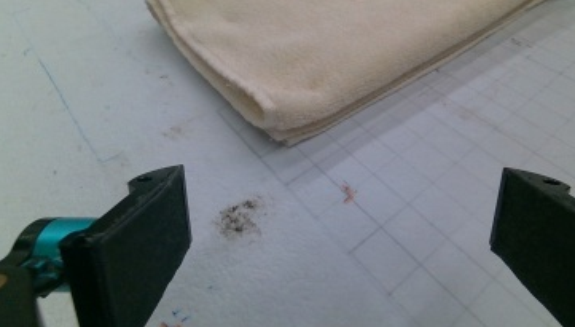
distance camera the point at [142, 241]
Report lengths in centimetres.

~7.4 centimetres

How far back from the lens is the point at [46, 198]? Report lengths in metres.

~0.181 metres

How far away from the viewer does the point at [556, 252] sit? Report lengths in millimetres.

~71 millimetres

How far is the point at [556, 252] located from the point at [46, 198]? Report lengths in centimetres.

~21.1 centimetres

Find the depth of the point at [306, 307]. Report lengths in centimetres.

~14.0 centimetres

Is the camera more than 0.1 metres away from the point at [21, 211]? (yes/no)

Yes

